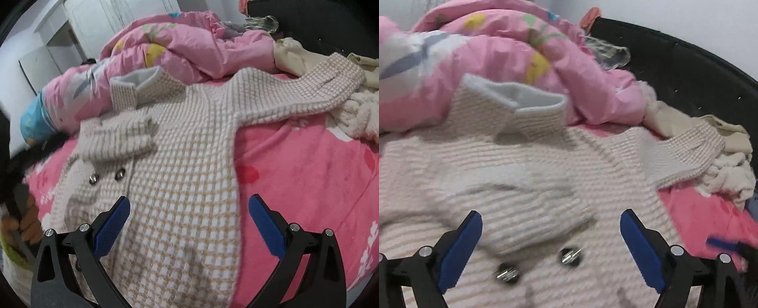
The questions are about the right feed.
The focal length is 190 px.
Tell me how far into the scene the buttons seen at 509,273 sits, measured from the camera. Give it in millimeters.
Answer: ~157 mm
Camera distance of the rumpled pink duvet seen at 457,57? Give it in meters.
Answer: ~0.299 m
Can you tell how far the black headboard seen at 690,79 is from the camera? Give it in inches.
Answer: ~28.1 in
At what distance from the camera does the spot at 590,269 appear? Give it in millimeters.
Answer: ~184 mm
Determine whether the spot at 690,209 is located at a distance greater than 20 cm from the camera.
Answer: Yes
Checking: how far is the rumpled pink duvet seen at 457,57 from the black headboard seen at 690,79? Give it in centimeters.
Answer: ~90.1 cm
